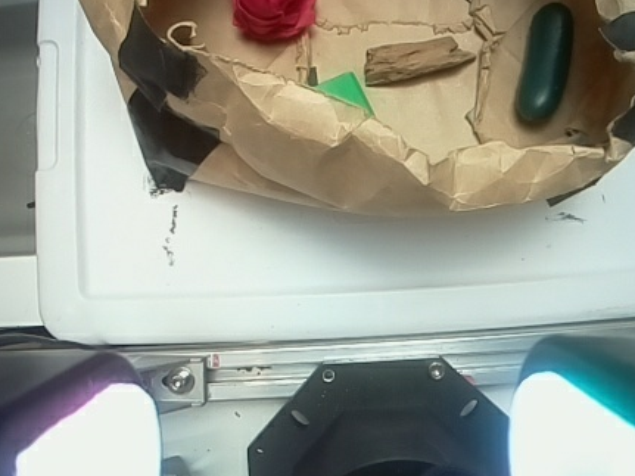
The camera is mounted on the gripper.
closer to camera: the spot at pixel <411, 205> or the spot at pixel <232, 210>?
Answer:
That would be the spot at pixel <411, 205>.
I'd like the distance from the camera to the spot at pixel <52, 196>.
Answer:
Looks like 29.8 cm.
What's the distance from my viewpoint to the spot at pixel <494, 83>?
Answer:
The depth is 29.1 cm.
